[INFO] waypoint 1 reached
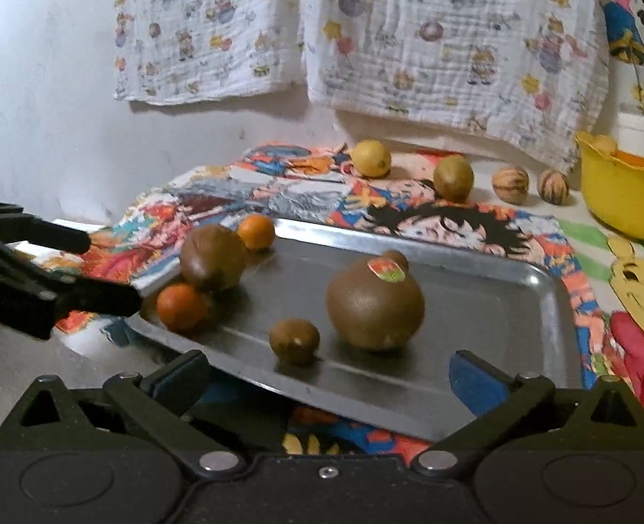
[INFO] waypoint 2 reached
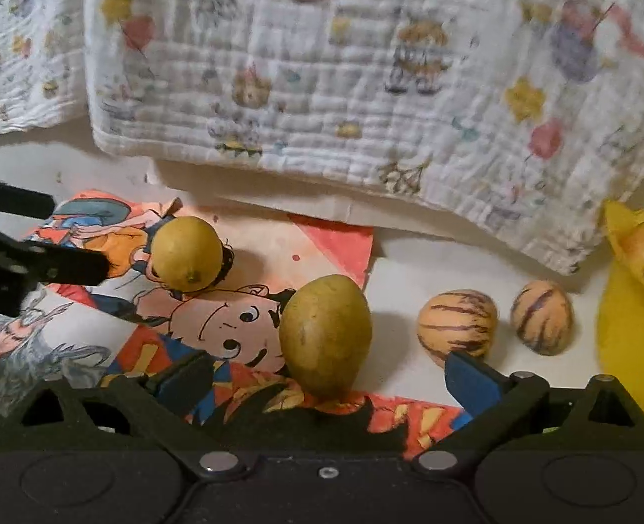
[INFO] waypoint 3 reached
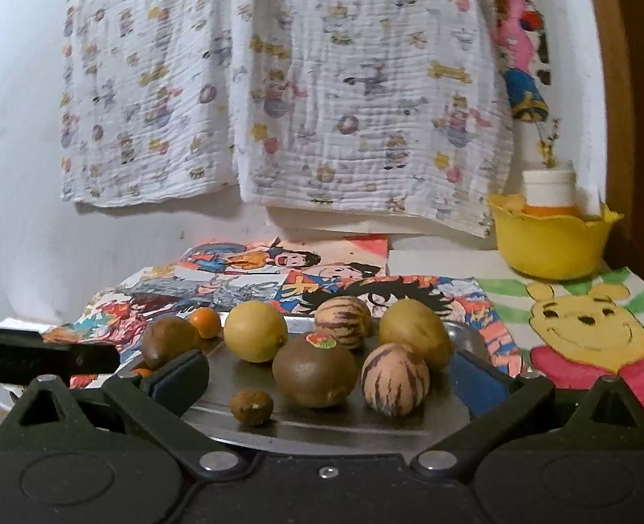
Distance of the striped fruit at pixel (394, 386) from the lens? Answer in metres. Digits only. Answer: 0.232
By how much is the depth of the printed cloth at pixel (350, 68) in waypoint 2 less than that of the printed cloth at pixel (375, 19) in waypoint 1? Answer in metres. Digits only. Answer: 0.240
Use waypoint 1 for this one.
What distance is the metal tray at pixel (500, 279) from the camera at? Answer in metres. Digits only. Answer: 0.289
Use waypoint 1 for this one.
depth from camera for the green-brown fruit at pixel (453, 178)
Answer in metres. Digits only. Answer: 0.428
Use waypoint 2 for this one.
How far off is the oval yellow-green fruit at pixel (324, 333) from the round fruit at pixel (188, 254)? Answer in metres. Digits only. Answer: 0.122
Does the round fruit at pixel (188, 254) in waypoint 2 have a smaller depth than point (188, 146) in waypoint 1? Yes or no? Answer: Yes.
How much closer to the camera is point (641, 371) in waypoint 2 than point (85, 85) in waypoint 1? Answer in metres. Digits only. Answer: 0.639
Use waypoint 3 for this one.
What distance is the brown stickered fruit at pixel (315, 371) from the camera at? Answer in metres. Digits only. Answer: 0.245
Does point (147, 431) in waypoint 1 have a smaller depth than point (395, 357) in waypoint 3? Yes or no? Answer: Yes.
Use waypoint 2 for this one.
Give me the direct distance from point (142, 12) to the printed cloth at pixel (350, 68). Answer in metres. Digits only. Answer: 0.165
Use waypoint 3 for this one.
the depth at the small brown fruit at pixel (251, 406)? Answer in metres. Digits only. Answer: 0.233
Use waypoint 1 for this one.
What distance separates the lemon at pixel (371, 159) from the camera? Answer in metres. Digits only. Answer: 0.509
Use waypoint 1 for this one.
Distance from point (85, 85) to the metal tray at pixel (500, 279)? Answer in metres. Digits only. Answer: 1.074
